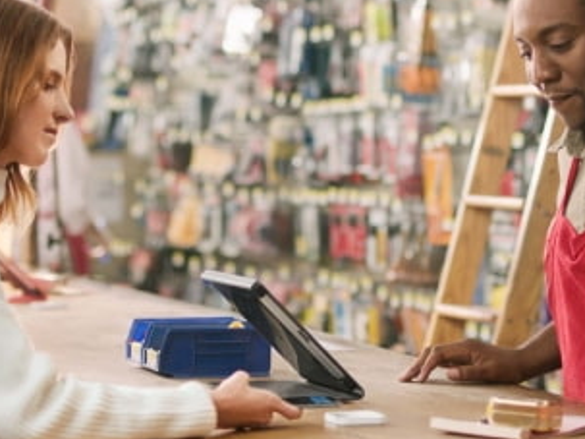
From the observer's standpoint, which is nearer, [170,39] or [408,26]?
[408,26]

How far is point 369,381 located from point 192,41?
22.3 ft

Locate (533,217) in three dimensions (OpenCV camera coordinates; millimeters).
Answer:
(784, -6, 5267)

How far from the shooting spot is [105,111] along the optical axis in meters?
10.9

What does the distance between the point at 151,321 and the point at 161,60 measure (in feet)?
23.4

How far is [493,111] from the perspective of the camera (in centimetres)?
574

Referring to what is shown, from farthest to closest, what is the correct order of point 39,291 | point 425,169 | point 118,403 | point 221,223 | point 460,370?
point 221,223
point 425,169
point 39,291
point 460,370
point 118,403

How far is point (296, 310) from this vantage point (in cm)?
884

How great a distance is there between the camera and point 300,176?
8820 millimetres

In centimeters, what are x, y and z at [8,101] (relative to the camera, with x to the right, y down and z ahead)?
(-48, -20, 274)

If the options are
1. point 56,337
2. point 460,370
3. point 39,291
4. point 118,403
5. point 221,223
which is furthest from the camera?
point 221,223

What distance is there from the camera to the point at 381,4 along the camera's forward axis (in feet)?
25.7

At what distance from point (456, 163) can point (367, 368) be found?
4.10 metres

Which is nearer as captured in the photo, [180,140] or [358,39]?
[358,39]

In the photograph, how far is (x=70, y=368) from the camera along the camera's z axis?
3417 mm

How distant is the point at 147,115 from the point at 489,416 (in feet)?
27.0

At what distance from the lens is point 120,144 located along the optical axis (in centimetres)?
1083

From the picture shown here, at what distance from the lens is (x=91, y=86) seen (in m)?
10.3

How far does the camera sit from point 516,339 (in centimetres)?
545

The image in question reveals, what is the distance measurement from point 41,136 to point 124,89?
809 centimetres

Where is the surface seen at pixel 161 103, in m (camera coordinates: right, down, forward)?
(-0.85, -0.75, 10.48)

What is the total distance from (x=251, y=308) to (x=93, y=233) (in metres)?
5.77

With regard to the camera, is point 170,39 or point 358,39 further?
point 170,39
